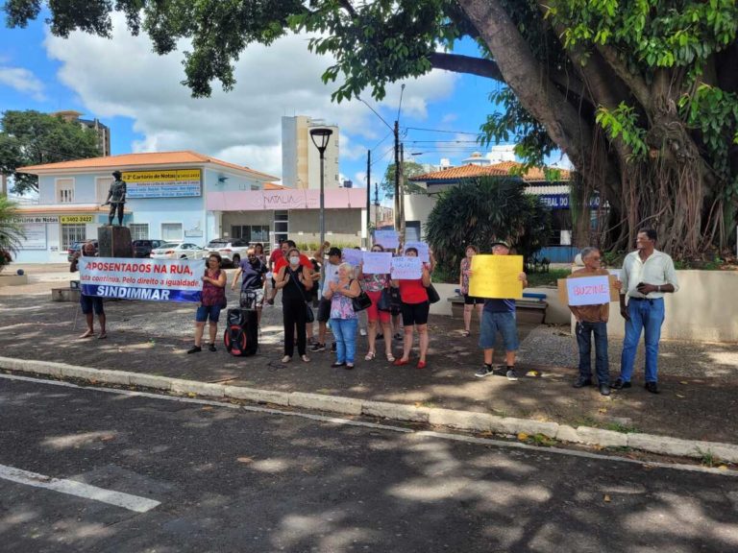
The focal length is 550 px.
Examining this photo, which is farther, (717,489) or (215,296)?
(215,296)

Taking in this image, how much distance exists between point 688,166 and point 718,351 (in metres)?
3.08

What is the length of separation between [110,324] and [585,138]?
10282 millimetres

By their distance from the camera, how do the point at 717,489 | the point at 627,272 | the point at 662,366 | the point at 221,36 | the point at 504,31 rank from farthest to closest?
the point at 221,36 > the point at 504,31 > the point at 662,366 > the point at 627,272 > the point at 717,489

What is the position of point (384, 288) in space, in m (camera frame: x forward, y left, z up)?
(8.18, -0.24, -0.18)

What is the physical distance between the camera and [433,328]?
1091 centimetres

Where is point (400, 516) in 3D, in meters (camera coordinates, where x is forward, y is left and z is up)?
(3.61, -0.20, -1.57)

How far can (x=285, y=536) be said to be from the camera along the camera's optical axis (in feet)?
11.0

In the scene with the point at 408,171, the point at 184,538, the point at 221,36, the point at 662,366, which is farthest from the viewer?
the point at 408,171

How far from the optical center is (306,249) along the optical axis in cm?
3747

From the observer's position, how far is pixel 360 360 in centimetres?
807

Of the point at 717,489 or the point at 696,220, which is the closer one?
the point at 717,489

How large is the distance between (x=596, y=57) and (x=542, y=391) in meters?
6.39

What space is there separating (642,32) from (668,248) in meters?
3.78

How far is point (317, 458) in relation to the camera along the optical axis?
4656mm

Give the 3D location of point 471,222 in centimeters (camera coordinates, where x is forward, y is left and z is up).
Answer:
(1430, -266, 141)

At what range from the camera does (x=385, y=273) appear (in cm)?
802

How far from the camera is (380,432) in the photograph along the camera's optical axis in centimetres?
540

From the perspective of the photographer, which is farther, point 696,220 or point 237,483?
point 696,220

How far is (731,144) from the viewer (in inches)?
374

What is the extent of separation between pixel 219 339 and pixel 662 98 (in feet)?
28.0

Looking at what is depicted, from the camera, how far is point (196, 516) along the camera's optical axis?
360 centimetres

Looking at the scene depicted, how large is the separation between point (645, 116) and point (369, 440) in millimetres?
8047
